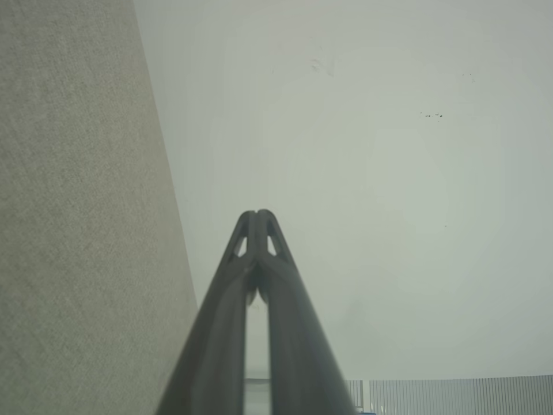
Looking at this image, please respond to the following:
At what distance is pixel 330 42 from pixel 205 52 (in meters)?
0.228

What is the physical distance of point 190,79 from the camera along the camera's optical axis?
0.522 m

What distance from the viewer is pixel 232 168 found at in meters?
0.638

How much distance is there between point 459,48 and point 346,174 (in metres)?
0.312

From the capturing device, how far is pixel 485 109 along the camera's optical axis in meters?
0.561

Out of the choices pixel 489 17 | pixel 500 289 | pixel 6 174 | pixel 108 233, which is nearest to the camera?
pixel 6 174

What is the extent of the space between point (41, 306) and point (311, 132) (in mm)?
528

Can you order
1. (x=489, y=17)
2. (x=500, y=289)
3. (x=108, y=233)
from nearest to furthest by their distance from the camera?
(x=108, y=233)
(x=489, y=17)
(x=500, y=289)

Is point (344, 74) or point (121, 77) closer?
point (121, 77)

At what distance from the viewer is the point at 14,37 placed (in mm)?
142

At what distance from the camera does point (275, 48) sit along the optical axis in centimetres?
50.0

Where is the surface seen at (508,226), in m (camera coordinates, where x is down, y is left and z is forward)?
(0.046, -0.564, 0.689)

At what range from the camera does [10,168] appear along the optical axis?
145mm

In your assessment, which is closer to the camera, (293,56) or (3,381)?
(3,381)

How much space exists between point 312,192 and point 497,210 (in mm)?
442

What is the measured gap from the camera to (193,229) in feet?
2.416

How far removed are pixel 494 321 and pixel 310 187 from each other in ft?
2.375

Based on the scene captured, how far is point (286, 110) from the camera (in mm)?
566

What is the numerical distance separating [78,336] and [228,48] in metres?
0.486

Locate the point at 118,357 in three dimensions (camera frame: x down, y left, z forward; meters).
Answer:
(0.139, 0.147, 0.256)

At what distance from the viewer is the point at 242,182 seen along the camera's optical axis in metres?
0.659

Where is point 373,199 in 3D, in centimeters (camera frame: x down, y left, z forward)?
(-1.9, -22.7, 67.0)

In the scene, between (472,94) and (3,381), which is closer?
(3,381)
